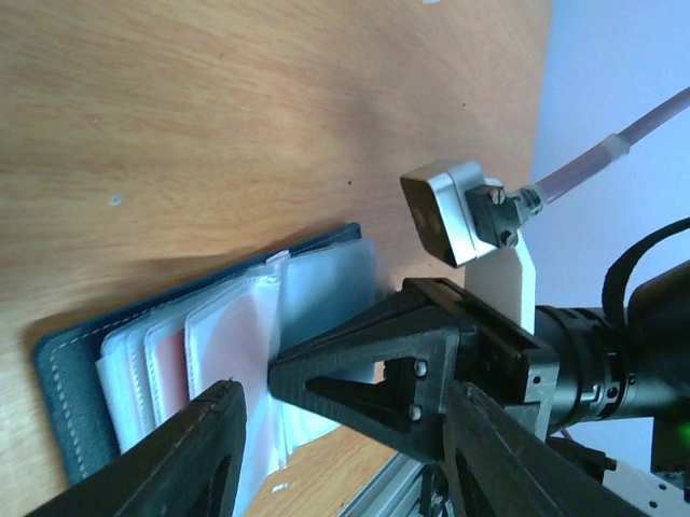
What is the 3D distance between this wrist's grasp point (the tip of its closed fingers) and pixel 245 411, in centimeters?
2.5

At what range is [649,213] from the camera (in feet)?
1.99

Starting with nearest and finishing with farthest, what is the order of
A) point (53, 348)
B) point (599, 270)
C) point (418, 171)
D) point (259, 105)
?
point (53, 348), point (259, 105), point (418, 171), point (599, 270)

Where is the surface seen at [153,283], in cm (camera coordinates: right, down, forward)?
(-6.1, 0.9, 13.7)

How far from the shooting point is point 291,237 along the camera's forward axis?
7.57 inches

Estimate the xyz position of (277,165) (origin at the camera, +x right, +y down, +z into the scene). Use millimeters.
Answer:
(-27, -38, 178)

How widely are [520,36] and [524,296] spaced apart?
42.9 cm

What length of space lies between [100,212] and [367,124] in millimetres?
152

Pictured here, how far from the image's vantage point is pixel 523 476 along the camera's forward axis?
6.1 cm

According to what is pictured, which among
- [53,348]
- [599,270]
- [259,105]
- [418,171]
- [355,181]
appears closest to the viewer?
[53,348]

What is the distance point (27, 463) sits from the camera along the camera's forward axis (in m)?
0.11

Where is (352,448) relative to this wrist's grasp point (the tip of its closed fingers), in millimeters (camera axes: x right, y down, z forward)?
(6, 92, 178)

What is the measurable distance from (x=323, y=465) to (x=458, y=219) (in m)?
0.17

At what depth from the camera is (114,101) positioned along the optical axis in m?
0.12

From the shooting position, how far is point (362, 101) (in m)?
0.23

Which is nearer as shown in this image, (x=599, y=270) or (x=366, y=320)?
(x=366, y=320)

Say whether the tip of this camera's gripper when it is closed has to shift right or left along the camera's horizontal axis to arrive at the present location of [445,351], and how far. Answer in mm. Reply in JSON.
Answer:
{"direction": "right", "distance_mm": 41}

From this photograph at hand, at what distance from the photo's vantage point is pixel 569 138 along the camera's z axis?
2.116 ft

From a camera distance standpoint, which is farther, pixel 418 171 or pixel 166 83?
pixel 418 171

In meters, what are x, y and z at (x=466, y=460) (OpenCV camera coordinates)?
(0.026, 0.043, 0.087)

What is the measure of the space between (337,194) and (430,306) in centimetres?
7.4

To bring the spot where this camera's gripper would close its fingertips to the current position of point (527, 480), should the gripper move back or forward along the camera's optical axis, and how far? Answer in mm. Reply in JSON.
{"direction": "back", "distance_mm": 36}

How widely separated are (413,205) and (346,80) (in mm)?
72

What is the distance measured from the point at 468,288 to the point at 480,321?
0.03 meters

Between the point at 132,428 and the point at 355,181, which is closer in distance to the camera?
the point at 132,428

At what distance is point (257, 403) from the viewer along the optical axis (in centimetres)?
16.7

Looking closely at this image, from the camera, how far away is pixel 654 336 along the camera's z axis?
17.1 centimetres
